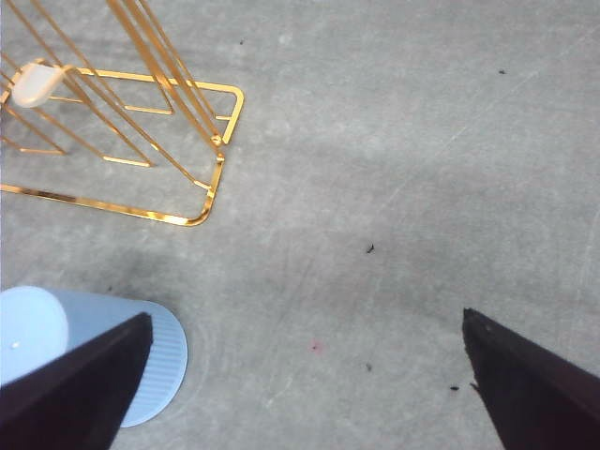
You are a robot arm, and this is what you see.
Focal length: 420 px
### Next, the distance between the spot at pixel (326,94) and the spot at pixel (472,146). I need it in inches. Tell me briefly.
Somewhere around 4.9 in.

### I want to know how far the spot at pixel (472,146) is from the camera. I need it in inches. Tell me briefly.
Close to 12.6 in.

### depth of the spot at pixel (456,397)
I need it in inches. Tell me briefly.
10.3 in or so.

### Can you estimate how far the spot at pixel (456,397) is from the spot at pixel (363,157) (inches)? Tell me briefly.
Around 7.0 in.

